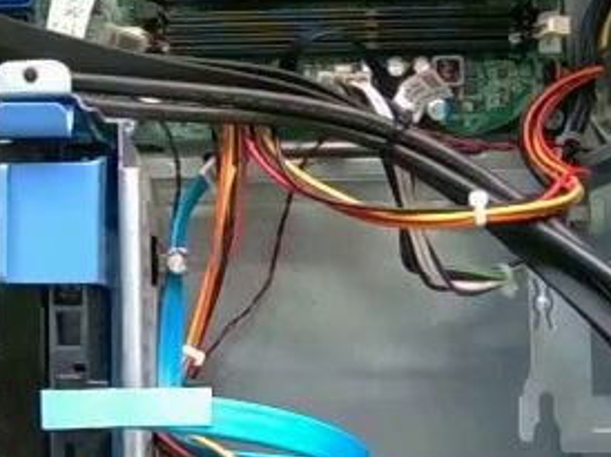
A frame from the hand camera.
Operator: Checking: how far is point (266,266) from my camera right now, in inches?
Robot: Maybe 13.6 in.
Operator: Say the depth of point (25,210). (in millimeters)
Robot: I'd say 183 mm.
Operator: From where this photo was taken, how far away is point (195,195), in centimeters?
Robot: The depth is 27.7 cm.
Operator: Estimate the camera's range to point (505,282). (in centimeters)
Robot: That's 31.3 cm.
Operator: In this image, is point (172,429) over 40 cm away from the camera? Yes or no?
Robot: no
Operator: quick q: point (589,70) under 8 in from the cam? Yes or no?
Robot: no
